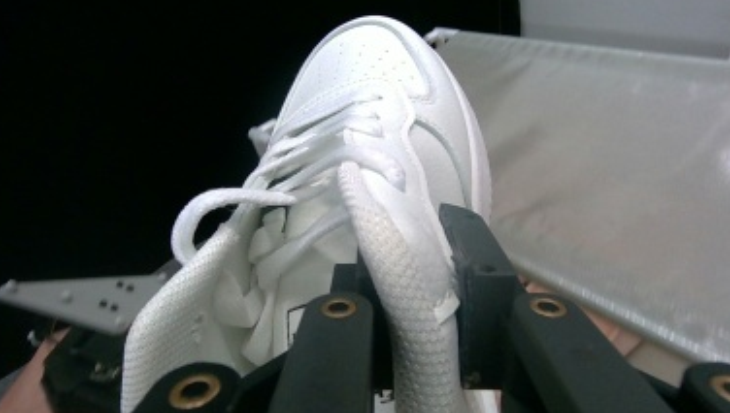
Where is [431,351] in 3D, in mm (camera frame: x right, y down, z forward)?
(12, 26, 73)

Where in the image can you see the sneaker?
[379, 109]

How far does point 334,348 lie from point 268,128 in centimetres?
35.2

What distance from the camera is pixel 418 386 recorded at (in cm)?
7.3

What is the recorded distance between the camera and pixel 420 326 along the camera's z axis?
7.4cm

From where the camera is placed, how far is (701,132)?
26.3cm

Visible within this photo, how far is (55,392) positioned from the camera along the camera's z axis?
0.285m

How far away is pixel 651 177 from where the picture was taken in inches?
9.84

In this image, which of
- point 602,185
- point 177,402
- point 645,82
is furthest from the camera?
point 645,82

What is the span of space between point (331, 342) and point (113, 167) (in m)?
0.875

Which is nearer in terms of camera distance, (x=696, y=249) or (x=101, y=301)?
(x=696, y=249)

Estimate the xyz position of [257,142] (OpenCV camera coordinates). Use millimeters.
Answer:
(-97, -58, 389)

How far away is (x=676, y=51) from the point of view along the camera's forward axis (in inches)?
54.82

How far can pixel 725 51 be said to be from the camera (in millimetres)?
1298

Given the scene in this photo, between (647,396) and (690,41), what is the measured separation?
1757 millimetres

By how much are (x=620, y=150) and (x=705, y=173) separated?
5.0cm

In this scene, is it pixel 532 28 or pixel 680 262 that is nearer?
pixel 680 262

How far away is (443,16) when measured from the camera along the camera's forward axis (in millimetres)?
1386
